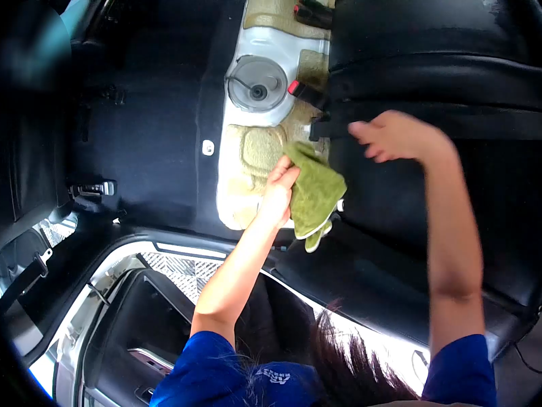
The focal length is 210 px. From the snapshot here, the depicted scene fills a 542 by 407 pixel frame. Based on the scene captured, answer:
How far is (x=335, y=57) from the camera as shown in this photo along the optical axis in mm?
440

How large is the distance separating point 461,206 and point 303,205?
0.815 feet

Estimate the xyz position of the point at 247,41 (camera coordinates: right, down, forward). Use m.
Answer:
(-0.088, -0.501, 0.504)

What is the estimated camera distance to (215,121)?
57.8cm

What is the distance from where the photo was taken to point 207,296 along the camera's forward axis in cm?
33.0

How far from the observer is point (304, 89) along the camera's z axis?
609mm

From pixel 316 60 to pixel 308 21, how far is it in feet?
0.569

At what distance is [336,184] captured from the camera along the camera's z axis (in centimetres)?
34.3

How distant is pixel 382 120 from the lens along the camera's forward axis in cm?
23.7

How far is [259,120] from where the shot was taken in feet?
2.002

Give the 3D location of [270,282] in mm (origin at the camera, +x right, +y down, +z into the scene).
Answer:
(-8, 304, 763)

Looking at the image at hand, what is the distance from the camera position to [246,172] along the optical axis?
0.652 meters

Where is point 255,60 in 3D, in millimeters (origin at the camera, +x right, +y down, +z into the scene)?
(-59, -438, 533)

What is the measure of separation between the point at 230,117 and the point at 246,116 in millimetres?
49

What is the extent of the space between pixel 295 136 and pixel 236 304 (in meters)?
0.576

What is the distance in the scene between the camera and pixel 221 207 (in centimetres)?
70.3

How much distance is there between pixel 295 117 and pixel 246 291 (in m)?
0.573

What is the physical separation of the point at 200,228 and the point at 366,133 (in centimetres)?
69.8
